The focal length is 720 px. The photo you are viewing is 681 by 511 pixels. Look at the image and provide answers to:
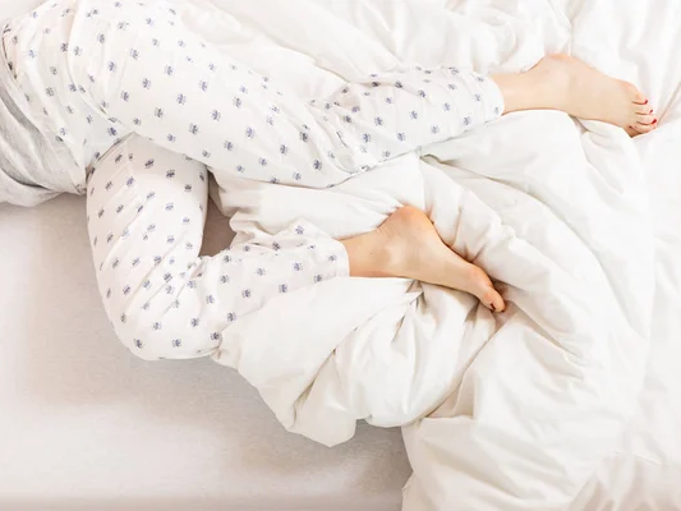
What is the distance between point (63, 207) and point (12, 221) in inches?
3.1

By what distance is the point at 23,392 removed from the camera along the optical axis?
99 centimetres

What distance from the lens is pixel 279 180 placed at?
0.99 metres

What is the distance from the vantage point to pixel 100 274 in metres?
0.97

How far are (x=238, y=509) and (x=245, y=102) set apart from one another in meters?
0.54

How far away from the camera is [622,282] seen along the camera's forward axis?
0.88 m

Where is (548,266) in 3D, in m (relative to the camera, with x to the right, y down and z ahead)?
(0.25, 0.01, 0.87)

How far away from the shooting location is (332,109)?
3.23 ft

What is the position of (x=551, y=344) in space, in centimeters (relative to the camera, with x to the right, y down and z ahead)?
(25, 11, 85)

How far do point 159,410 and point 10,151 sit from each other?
43cm

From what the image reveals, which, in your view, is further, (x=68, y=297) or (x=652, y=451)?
(x=68, y=297)

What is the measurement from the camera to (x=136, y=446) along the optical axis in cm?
95

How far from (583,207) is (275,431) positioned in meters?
0.50

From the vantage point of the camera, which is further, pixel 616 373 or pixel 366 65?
pixel 366 65

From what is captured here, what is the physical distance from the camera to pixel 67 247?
1080 mm

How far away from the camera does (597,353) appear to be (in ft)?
2.76

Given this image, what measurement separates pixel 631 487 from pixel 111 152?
82 centimetres

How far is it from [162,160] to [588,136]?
0.60m

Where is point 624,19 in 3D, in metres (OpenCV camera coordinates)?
(0.43, -0.35, 1.08)

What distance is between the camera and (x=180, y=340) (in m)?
0.92
